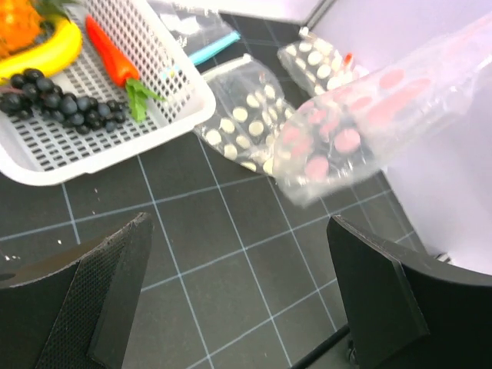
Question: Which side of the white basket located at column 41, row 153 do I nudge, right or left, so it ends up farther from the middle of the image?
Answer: Right

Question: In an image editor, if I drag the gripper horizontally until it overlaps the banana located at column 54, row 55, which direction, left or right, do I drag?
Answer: Left

